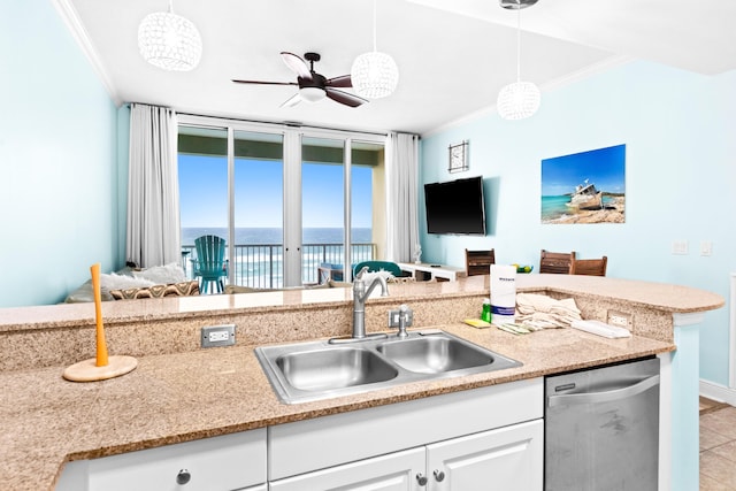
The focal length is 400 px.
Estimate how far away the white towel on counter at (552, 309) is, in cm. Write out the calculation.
Edges: (516, 311), (580, 313)
Real size: about 29.2 cm
Size in pixels = sqrt((580 - 516)^2 + (313 - 311)^2) = 64 px
Depth = focal length * real size / size in pixels = 400 * 29.2 / 64 = 182.5 cm
